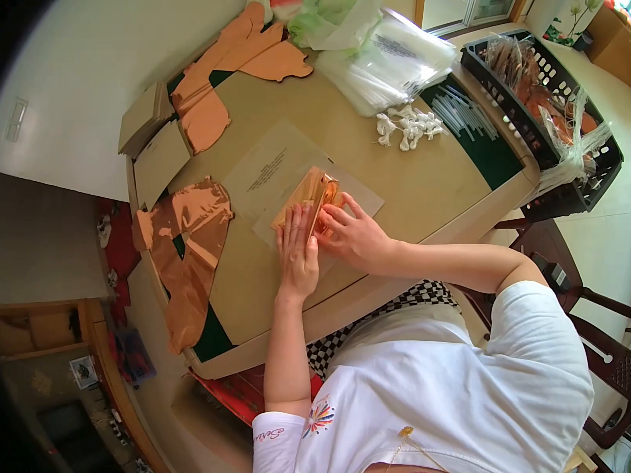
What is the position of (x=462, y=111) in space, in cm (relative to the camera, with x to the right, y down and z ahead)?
(28.5, -25.3, 37.1)

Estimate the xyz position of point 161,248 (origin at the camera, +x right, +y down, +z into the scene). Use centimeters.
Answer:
(-39.9, 3.2, 53.2)

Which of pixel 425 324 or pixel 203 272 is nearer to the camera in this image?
pixel 425 324

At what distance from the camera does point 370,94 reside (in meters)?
0.400

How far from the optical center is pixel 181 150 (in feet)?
1.606

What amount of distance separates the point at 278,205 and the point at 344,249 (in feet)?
0.522

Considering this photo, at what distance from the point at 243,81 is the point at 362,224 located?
18.43 inches

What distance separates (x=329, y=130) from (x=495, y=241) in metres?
1.066

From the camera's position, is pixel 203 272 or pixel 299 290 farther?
pixel 203 272

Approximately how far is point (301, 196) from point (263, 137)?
0.160 m

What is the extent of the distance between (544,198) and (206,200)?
0.801 m

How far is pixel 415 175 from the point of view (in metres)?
0.385

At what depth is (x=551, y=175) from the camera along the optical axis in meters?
0.310

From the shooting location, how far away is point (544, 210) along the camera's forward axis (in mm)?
417

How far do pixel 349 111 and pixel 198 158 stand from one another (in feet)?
1.179

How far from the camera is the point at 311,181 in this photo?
42.1 centimetres

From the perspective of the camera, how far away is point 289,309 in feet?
1.212

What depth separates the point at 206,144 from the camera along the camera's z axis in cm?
50.6

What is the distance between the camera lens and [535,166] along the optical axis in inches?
12.68

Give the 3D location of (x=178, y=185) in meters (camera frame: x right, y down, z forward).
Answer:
(-0.341, -0.121, 0.518)
